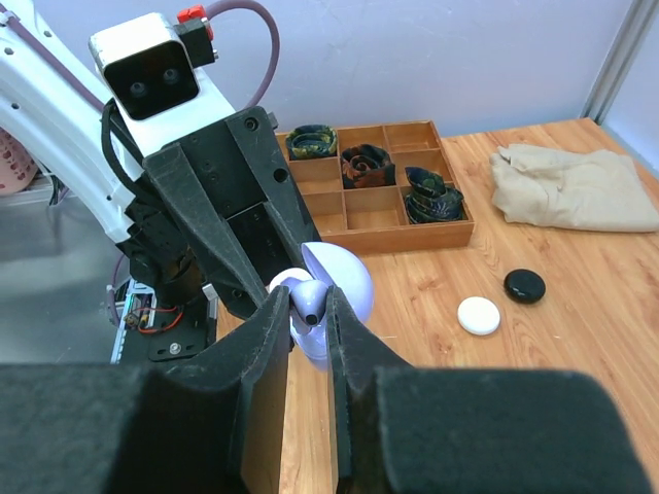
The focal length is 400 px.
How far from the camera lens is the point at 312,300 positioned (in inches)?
5.33

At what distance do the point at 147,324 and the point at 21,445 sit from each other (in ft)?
1.763

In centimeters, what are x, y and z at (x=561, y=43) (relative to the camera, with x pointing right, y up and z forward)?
(40.5, 34.6, 68.2)

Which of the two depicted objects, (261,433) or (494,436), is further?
(261,433)

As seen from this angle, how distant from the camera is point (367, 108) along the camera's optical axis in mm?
724

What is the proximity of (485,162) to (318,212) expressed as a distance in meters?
0.315

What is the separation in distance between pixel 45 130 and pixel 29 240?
381 millimetres

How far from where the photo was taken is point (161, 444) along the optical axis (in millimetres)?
38

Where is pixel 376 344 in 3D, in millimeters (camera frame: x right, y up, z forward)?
(11, -23, 91)

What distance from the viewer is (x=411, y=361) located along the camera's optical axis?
0.466m

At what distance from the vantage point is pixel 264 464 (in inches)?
3.05

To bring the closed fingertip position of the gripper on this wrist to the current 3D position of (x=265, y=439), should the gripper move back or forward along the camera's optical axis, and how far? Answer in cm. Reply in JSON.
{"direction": "back", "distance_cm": 7.1}

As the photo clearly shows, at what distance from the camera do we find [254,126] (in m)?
0.218

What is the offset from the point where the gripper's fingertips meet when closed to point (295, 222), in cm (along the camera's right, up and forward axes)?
(-0.9, 3.0, 5.4)

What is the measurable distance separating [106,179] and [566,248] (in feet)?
1.906

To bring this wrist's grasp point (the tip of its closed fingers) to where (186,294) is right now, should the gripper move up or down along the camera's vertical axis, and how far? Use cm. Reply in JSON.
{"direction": "down", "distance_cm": 4.4}

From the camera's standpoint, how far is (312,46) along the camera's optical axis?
63.1 centimetres

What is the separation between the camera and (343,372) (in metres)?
0.073

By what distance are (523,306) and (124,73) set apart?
1.622 ft

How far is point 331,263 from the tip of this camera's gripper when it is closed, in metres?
0.020

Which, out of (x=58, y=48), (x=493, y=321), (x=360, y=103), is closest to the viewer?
(x=58, y=48)

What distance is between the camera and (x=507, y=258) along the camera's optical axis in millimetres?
555

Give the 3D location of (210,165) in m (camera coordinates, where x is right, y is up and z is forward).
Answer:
(-0.065, 0.044, 0.223)

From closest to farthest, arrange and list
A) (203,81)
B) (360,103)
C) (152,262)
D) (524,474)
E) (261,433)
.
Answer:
(524,474)
(261,433)
(203,81)
(152,262)
(360,103)

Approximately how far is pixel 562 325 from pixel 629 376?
81 mm

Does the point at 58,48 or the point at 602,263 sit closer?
the point at 58,48

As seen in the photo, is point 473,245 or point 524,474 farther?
point 473,245
